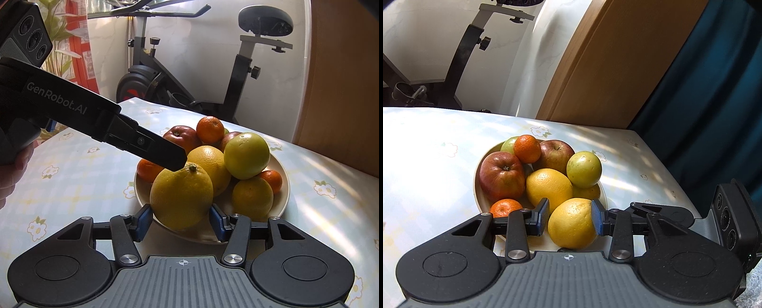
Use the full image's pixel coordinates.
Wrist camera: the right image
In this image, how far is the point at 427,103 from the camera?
0.364 meters

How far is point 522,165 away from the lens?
21.9 cm

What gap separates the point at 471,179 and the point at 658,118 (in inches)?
24.21

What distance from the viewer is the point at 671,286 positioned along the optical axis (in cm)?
4.0

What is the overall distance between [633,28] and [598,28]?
0.097m

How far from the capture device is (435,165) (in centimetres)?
20.4

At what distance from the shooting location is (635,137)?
0.592 meters

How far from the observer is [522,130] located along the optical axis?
349mm

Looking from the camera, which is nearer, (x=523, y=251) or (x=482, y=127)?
(x=523, y=251)

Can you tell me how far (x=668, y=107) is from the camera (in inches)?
21.30

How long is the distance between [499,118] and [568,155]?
0.192 metres

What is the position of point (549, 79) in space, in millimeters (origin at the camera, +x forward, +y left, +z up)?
(458, 56, 227)

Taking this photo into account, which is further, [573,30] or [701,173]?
[701,173]

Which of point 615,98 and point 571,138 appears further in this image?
point 615,98

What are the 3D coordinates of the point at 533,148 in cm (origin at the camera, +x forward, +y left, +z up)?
(21.9, 4.6, 1.4)

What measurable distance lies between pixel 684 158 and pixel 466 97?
1094 mm

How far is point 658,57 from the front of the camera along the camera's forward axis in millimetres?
409
